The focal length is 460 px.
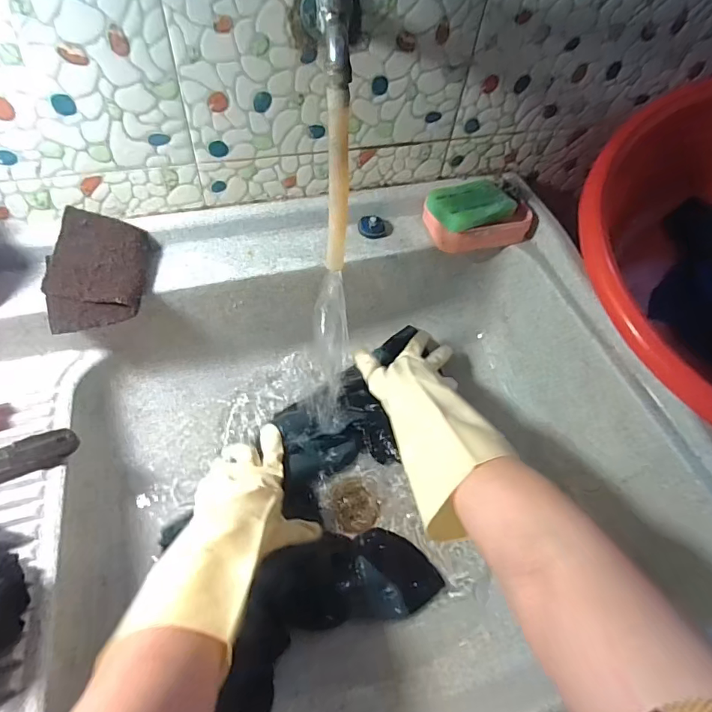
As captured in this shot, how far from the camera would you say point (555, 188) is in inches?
25.93

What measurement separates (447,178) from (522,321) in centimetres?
21.2

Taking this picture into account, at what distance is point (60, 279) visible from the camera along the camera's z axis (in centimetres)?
46.1

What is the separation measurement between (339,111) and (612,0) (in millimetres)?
334

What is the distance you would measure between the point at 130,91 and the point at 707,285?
73.4 centimetres

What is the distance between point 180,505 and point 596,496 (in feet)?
1.589

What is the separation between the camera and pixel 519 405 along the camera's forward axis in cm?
62.7

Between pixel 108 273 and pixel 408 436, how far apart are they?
352mm

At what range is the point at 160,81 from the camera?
16.18 inches

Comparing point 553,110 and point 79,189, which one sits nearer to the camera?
point 79,189

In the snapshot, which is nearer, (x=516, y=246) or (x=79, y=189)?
(x=79, y=189)

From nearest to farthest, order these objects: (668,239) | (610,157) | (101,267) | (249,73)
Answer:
1. (249,73)
2. (101,267)
3. (610,157)
4. (668,239)

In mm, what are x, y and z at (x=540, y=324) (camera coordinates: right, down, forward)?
(231, -40, 571)

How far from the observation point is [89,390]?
1.708ft

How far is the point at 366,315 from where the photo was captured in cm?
62.4

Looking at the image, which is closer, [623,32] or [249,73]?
[249,73]

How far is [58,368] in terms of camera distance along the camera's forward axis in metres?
0.507

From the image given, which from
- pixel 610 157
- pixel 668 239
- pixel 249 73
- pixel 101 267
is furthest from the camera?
pixel 668 239

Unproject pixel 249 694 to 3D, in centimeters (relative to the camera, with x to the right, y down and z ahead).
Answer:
(-10.1, 32.1, 43.3)

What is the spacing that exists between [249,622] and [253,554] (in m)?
0.145

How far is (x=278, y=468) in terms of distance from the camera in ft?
1.719

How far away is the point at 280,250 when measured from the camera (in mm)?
541

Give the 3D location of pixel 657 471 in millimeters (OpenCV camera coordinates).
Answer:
(298, 115, 452)
